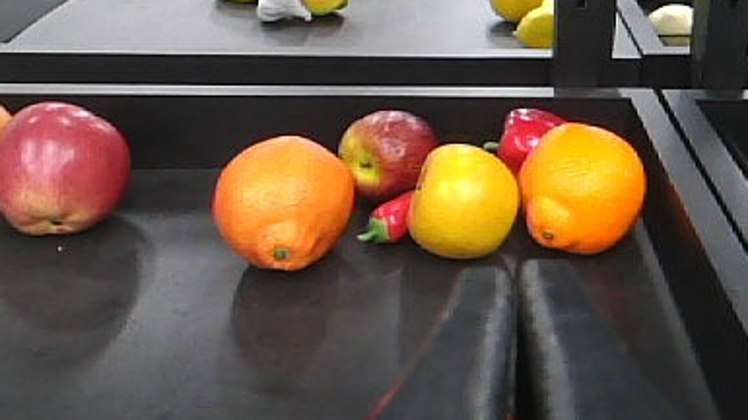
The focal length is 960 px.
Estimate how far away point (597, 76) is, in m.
0.861
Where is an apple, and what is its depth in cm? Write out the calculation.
Position in the image: (61, 160)
Opposite edges: (58, 102), (58, 232)
Apparent span = 232 - 102 = 130 px
True span ≈ 9.5 cm
Depth = focal length × true span / apparent span = 960 × 9.5 / 130 = 70.2 cm
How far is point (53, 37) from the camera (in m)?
1.146
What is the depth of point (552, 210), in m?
0.675
